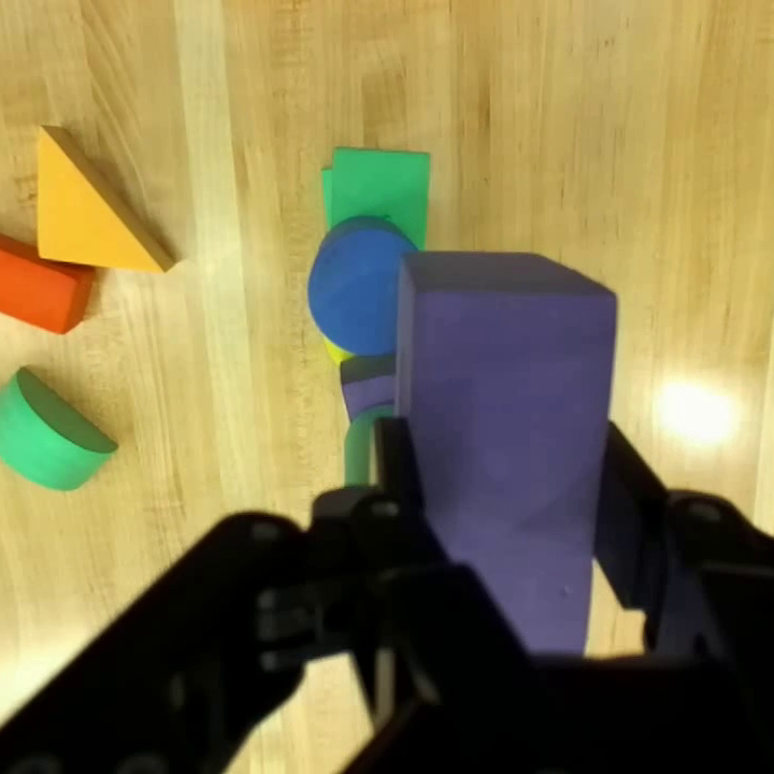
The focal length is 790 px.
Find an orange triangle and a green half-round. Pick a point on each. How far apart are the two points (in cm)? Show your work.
Orange triangle: pixel (90, 215), depth ~ 44.8 cm
Green half-round: pixel (41, 435), depth ~ 47.7 cm
Difference across the image ~ 13.3 cm
Depth difference = 47.7 - 44.8 = 2.9 cm
Distance = sqrt(difference across the image**2 + depth difference**2) = sqrt(13.3**2 + 2.9**2) = 13.6 cm
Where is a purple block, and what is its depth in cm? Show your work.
Location: (502, 375)
Edges: (413, 446), (603, 457)
Apparent size = sqrt((603 - 413)**2 + (457 - 446)**2) = 190 px
True size ~ 3.7 cm
Depth = focal length * true size / apparent size = 790 * 3.7 / 190 = 15.4 cm
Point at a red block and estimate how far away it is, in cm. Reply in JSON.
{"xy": [12, 280], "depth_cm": 45.2}
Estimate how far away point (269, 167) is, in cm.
48.2
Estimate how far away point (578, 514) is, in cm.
15.6
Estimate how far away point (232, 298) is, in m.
0.502
